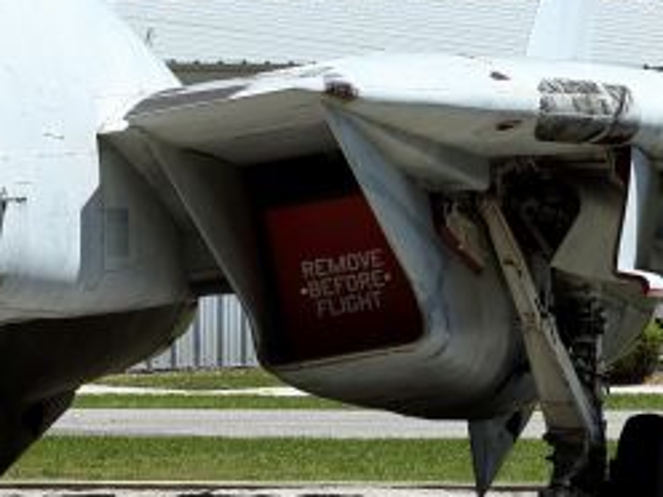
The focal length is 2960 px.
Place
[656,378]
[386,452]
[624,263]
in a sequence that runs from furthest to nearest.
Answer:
1. [656,378]
2. [386,452]
3. [624,263]

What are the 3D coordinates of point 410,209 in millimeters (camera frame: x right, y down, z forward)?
(337, -166, 12739)

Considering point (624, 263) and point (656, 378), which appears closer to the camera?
point (624, 263)

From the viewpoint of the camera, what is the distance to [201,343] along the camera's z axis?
111 feet

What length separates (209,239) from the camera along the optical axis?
12.7 meters

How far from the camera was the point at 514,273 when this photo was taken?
44.7 ft

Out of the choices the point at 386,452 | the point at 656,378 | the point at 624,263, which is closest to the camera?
the point at 624,263

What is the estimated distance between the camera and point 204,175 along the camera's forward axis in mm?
12895

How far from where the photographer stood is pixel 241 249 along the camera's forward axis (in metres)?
13.1

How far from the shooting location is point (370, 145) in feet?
40.7

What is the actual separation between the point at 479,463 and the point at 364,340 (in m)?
2.43

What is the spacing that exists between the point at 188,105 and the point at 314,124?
0.68 meters

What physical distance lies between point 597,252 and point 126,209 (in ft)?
7.73

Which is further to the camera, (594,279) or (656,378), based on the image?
(656,378)

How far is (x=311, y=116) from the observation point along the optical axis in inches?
490

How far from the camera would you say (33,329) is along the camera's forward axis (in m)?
14.0

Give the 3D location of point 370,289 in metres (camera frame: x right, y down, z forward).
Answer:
(0.17, 0.18, 13.18)

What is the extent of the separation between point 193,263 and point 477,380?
142cm

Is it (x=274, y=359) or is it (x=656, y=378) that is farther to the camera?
(x=656, y=378)

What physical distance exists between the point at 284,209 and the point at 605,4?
1114 inches

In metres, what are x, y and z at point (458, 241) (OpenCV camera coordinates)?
(0.57, -0.03, 13.31)

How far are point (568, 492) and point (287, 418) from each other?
40.5 ft

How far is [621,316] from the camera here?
610 inches
